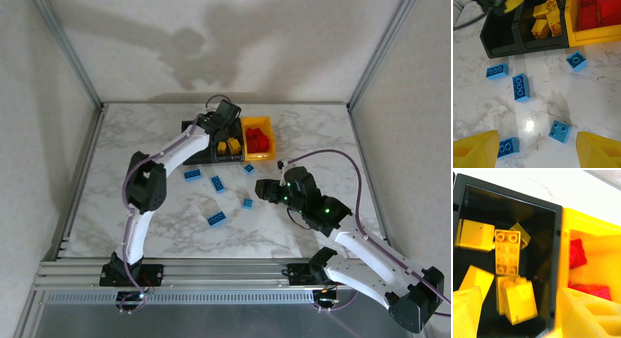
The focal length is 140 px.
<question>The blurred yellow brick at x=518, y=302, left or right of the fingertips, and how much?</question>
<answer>About 0.1 cm left, I think.</answer>
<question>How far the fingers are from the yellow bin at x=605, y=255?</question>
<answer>That's about 19.3 cm.</answer>
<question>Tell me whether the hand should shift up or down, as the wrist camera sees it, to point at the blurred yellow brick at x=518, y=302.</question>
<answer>It's down.</answer>
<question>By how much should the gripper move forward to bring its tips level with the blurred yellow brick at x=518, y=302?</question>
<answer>The blurred yellow brick at x=518, y=302 is 4.2 cm ahead.</answer>
